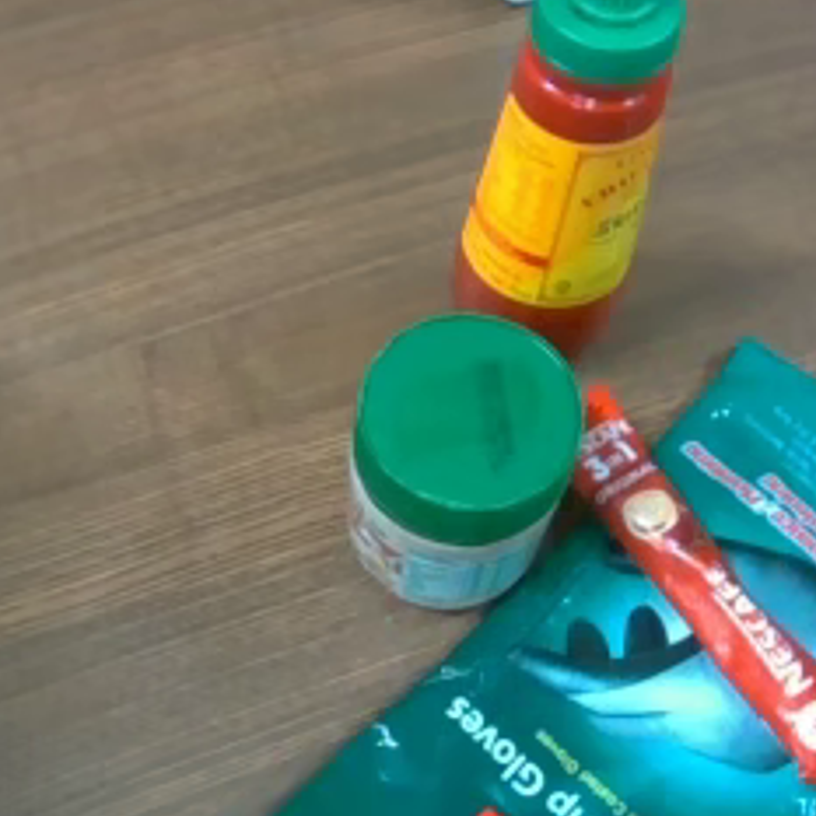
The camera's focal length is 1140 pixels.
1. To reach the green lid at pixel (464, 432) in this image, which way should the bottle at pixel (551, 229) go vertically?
Down.
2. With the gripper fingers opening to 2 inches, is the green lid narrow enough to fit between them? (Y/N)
N.
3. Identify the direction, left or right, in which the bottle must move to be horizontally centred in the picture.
Left.
